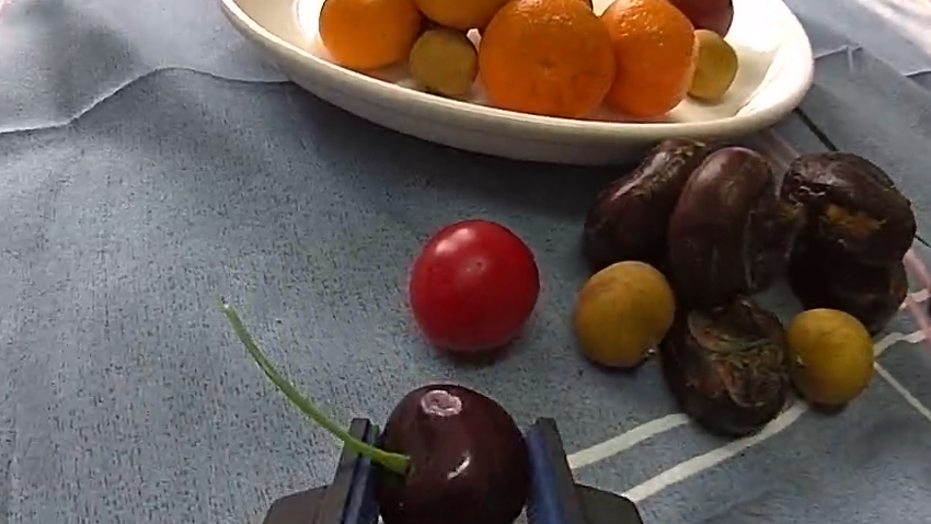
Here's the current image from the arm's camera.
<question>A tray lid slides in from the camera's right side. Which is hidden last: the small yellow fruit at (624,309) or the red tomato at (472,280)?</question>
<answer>the red tomato</answer>
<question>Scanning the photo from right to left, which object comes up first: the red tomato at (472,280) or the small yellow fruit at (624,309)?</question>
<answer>the small yellow fruit</answer>
